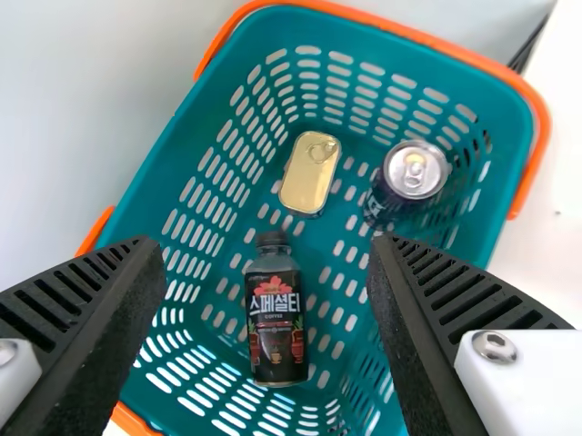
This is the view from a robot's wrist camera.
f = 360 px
**Is the basket @ <195, 119> closer to the right or left edge of the photo?**
left

**Would the test x < width / 2 evaluate to true for the basket @ <195, 119>?**
yes

